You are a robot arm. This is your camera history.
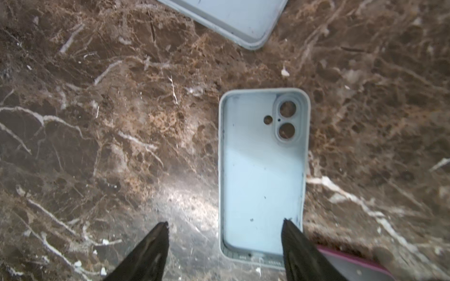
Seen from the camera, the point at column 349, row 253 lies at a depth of 14.4 cm.
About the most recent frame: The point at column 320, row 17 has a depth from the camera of 12.6 cm.
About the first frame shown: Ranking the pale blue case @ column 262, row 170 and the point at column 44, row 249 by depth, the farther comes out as the point at column 44, row 249.
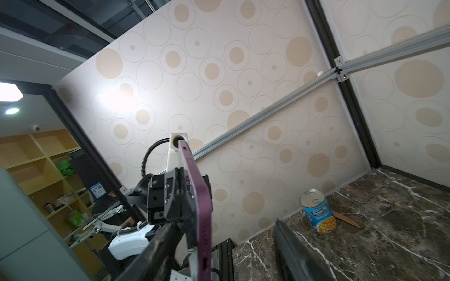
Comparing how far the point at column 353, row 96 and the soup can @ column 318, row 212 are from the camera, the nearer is the soup can @ column 318, row 212.
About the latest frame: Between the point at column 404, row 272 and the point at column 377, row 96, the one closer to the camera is the point at column 404, row 272.
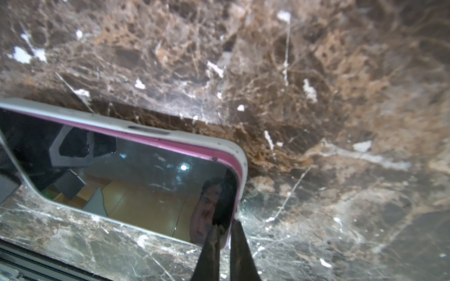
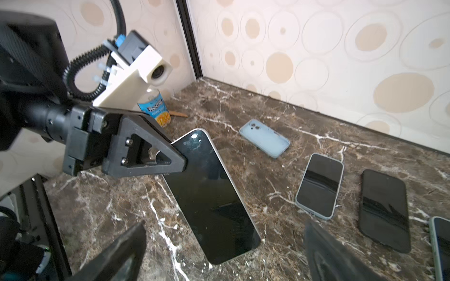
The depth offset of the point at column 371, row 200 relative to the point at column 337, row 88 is -15.9 cm.
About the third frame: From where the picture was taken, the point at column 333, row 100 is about 6.8 cm away.
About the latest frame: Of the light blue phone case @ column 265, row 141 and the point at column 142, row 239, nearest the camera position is the point at column 142, row 239.
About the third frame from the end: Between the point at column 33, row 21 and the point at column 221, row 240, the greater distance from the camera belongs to the point at column 33, row 21.
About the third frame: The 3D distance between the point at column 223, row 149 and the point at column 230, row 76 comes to 3.2 cm.
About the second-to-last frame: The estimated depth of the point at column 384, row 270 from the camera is 10.5 cm.
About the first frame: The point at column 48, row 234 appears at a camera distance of 21.2 cm.
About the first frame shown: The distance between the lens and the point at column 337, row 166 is 13.7 cm.
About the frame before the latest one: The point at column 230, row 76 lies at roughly 7.1 cm from the camera.
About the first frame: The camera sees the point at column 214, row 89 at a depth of 14.9 cm.
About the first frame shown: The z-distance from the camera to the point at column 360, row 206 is 13.7 cm.
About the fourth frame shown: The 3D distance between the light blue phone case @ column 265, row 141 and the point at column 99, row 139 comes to 40.7 cm.
